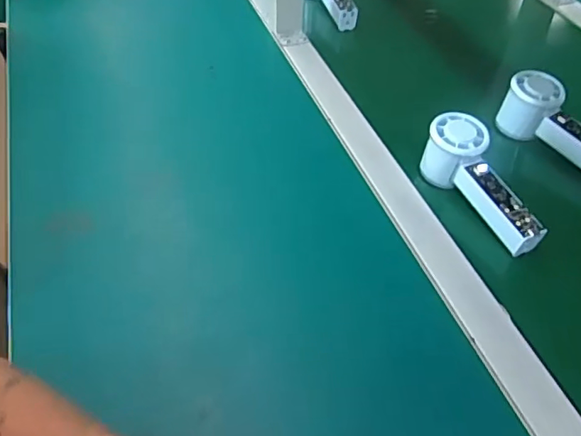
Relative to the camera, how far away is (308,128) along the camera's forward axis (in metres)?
0.621

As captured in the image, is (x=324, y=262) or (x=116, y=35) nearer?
(x=324, y=262)

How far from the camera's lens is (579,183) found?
0.561m

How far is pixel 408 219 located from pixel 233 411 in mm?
250

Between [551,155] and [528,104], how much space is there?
0.062 meters

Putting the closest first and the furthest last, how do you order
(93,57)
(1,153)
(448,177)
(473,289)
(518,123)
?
1. (473,289)
2. (448,177)
3. (518,123)
4. (1,153)
5. (93,57)

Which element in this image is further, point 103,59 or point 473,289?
point 103,59

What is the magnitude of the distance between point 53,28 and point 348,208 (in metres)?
0.551

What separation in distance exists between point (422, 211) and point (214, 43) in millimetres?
427

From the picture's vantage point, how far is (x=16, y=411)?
1.049ft

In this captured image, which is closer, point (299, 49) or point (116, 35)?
point (299, 49)

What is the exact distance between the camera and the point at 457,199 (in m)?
0.533

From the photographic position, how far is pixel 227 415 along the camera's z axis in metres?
0.496

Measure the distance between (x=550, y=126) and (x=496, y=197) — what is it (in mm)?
138

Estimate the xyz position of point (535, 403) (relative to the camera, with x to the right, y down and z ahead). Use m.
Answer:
(0.180, 0.137, 0.384)

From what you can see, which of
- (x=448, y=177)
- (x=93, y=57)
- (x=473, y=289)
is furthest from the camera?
(x=93, y=57)

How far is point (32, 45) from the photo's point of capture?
746 millimetres

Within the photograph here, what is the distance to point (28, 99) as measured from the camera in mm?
706

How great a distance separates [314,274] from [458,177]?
0.574ft

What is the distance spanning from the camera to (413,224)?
0.502 metres

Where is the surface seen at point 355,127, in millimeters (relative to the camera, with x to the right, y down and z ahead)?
(76, -106, 609)

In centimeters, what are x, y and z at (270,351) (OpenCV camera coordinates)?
(-2.0, 13.4, 52.5)

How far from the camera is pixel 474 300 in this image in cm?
44.4
